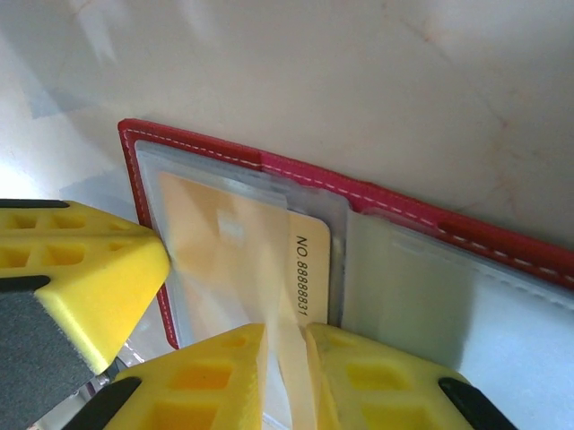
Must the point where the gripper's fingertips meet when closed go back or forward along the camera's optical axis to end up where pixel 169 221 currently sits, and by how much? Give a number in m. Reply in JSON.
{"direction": "forward", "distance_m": 0.019}

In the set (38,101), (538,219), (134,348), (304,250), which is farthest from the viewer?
(134,348)

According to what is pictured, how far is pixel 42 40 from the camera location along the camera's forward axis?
5.24 inches

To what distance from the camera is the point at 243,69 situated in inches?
3.00

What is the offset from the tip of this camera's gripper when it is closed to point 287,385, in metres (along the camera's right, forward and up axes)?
(-0.001, 0.020, -0.022)

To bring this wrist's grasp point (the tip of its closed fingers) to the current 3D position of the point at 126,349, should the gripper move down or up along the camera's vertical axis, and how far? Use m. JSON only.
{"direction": "down", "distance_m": 0.065}

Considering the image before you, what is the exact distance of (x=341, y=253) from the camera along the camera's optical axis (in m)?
0.08

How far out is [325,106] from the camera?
0.220 ft

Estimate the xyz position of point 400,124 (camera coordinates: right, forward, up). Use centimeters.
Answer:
(1.9, 5.9, 1.5)

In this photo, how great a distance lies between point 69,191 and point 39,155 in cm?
3.2

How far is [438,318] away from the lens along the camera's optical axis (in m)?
0.07

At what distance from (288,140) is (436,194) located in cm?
3.3

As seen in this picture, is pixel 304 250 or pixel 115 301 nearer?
pixel 304 250

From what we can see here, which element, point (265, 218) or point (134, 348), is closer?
point (265, 218)

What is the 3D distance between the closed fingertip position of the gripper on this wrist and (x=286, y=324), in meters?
0.005

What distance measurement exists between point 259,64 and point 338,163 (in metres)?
0.03

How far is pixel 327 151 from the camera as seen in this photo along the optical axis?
7.1cm

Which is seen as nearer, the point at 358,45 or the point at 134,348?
the point at 358,45

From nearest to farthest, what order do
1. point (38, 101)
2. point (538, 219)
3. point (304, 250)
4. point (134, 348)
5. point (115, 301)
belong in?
point (538, 219)
point (304, 250)
point (115, 301)
point (38, 101)
point (134, 348)

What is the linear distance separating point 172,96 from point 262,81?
3.4 cm

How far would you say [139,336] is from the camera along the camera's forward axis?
8.64 inches

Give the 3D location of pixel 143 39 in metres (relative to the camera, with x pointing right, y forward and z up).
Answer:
(-0.038, 0.094, 0.047)

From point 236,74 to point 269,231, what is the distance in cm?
3.7

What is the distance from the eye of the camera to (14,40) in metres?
0.15

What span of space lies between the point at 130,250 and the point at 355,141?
77 millimetres

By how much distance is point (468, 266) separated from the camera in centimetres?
6.0

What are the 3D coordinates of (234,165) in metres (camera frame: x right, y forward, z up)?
(-0.013, 0.088, 0.012)
